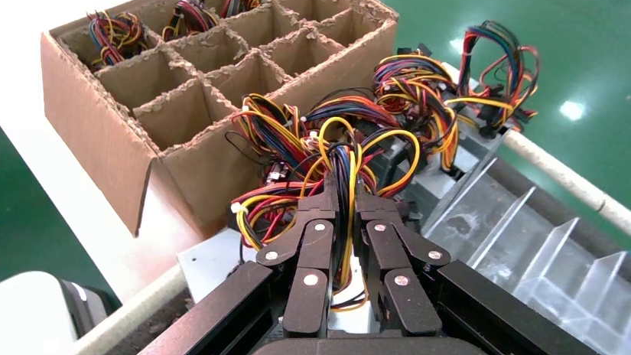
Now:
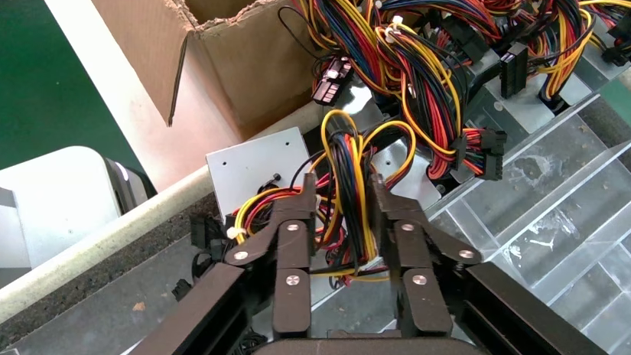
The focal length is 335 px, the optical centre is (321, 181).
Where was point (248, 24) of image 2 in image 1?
[201, 146]
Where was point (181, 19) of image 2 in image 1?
[146, 149]
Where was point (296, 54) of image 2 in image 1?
[243, 163]
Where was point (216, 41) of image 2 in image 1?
[176, 162]
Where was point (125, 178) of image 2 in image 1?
[83, 298]
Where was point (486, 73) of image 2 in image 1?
[398, 157]
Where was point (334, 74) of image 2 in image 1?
[276, 175]
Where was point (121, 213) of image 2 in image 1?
[79, 335]
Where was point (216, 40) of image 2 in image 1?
[176, 161]
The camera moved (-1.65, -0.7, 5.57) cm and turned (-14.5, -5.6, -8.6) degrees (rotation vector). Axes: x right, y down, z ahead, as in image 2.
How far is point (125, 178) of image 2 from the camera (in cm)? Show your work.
Match in image 1: (83, 298)
Lens distortion: small
Corrected for the turn = (83, 298) rotated by (14.5, 5.6, 8.6) degrees = (130, 175)
Shift in x = 130 − 125 = 5 px, too small to triangulate
Estimated depth ≈ 108.7 cm
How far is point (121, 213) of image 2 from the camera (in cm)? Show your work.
Match in image 1: (79, 335)
Lens distortion: small
Corrected for the turn = (79, 335) rotated by (14.5, 5.6, 8.6) degrees = (127, 205)
Shift in y = 205 − 213 = -8 px, too small to triangulate
Estimated depth ≈ 97.3 cm
